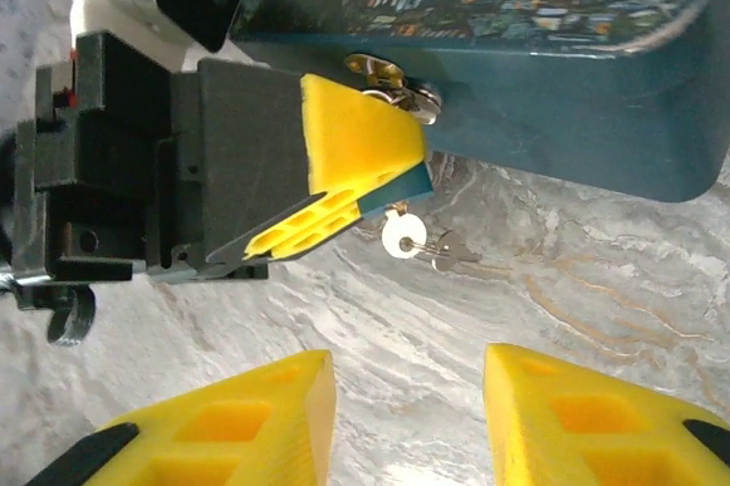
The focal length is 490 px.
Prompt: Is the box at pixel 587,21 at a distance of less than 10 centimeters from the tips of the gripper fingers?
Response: yes

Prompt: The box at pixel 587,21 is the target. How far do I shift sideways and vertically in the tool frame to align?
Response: right: 3.9 centimeters, up: 5.8 centimeters

